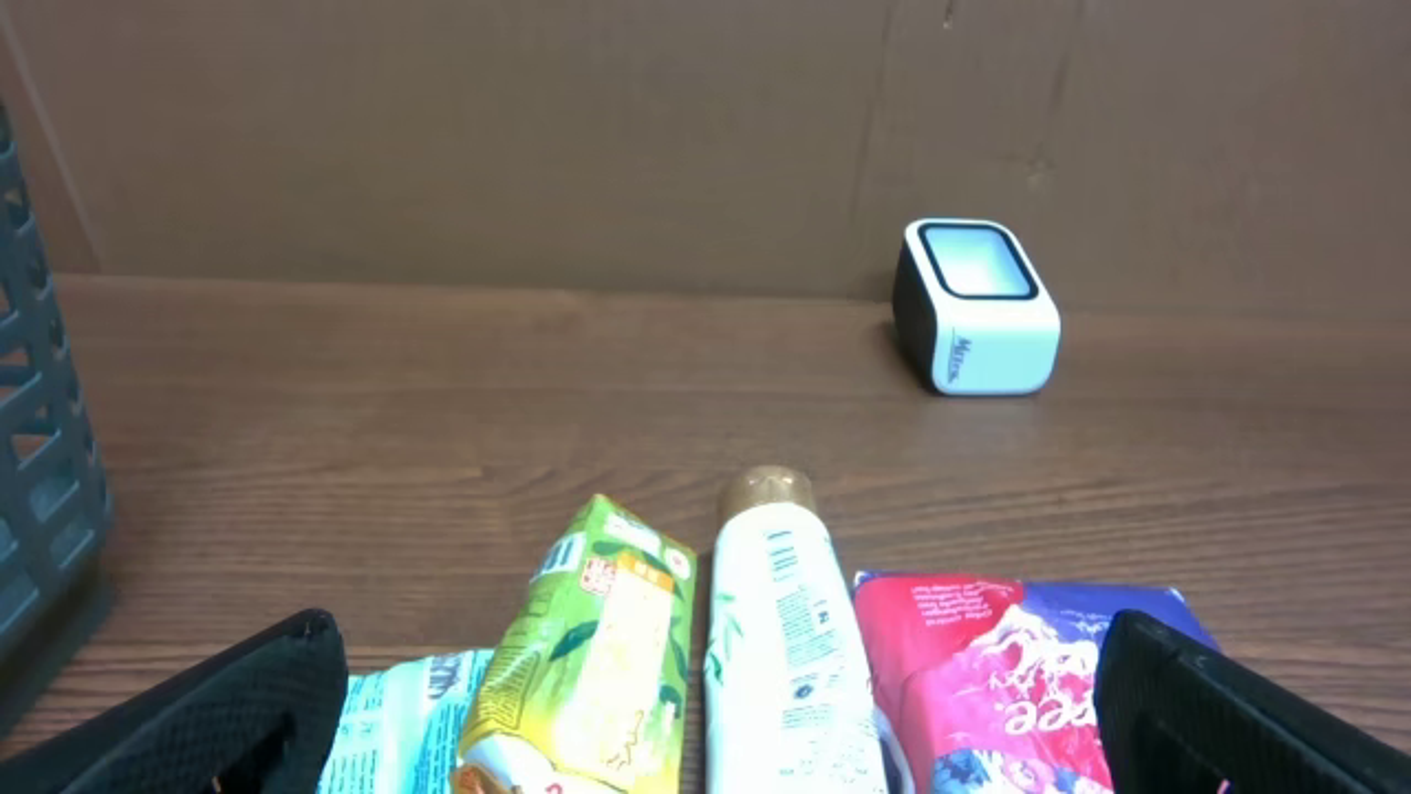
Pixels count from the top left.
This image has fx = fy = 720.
From the camera's viewpoint, the farther of the white tube and the small white box-shaped scanner is the small white box-shaped scanner.
To grasp the small white box-shaped scanner, the gripper must open about 4 inches.
The estimated distance from the small white box-shaped scanner at pixel (973,305) to the white tube at pixel (790,731) is 13 inches.
